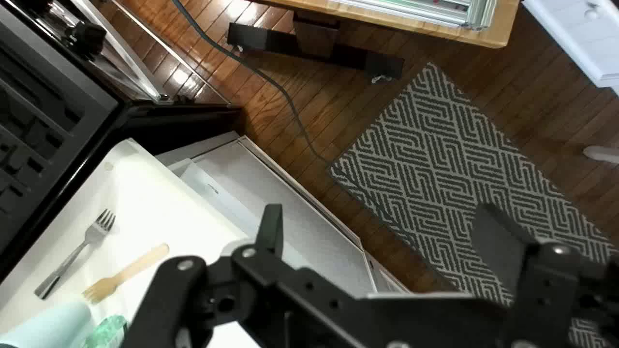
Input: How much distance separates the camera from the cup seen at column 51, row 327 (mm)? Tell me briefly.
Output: 482mm.
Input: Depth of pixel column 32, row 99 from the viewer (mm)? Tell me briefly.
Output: Close to 507mm.
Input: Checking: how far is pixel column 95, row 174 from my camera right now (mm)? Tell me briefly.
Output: Somewhere near 517mm.
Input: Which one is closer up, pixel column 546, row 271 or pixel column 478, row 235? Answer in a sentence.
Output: Pixel column 546, row 271 is closer.
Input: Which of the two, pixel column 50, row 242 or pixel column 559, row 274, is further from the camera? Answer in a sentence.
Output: Pixel column 50, row 242 is the more distant one.
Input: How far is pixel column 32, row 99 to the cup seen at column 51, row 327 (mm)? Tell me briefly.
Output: About 319mm.
